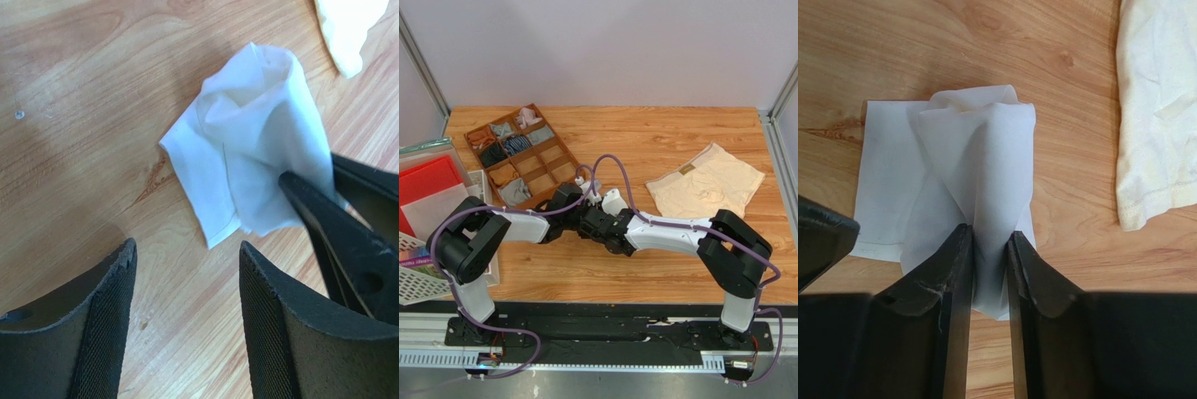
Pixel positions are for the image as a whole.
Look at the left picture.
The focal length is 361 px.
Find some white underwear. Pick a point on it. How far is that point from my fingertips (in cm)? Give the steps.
Where the fingertips would meet: at (186, 249), depth ≈ 14.9 cm
White underwear: at (245, 141), depth ≈ 16.0 cm
Ahead = object depth − fingertip depth = 16.0 − 14.9 = 1.1 cm
Right of the fingertips ≈ 2.6 cm
Down from the fingertips ≈ -4.6 cm
Straight-line distance = √(ahead² + right² + down²) = √(1.1² + 2.6² + (-4.6)²) = 5.4 cm
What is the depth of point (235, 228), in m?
0.197
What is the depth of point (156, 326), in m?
0.173
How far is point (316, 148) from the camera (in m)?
0.154
